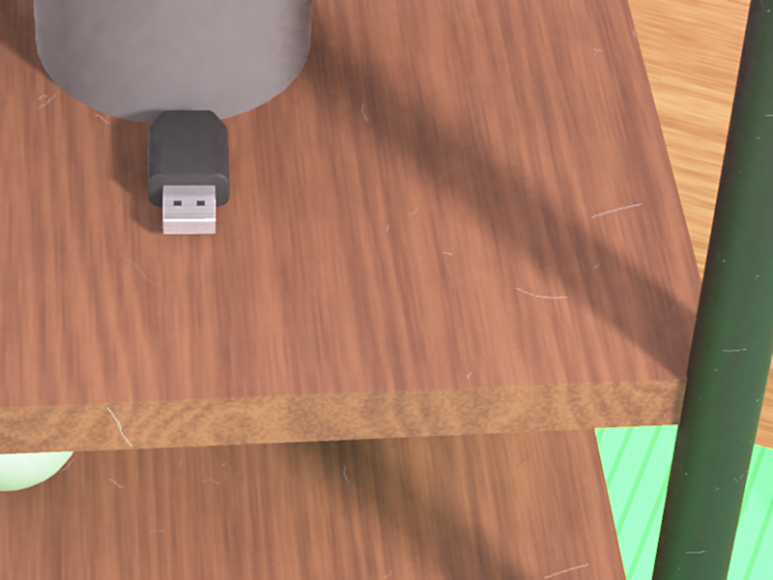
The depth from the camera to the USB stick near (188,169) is 634 mm.
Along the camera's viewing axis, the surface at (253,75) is 659 mm out.
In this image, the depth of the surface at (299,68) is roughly 676 mm.
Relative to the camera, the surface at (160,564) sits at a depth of 732 mm.
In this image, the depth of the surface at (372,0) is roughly 699 mm.
